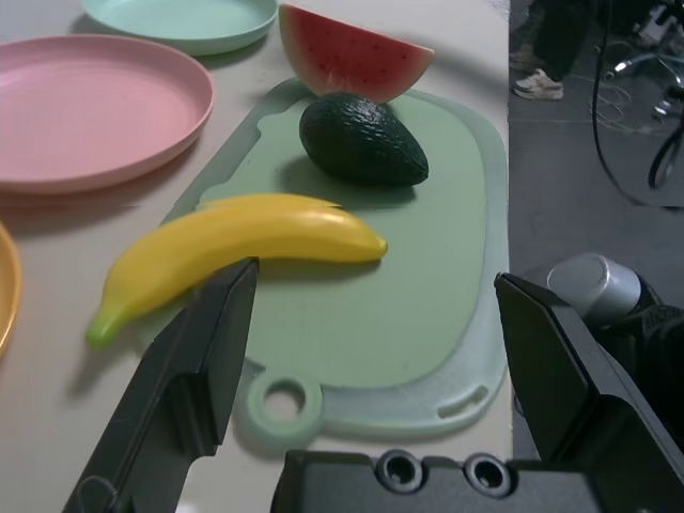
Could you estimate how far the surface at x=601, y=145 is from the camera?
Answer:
Approximately 196.5 centimeters.
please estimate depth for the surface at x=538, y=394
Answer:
Approximately 9.8 centimeters.
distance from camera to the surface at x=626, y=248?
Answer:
Approximately 153.0 centimeters.
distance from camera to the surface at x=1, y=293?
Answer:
Approximately 21.8 centimeters.
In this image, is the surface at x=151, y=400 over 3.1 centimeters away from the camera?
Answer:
Yes.
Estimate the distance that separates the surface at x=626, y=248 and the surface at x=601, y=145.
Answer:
Approximately 68.0 centimeters.
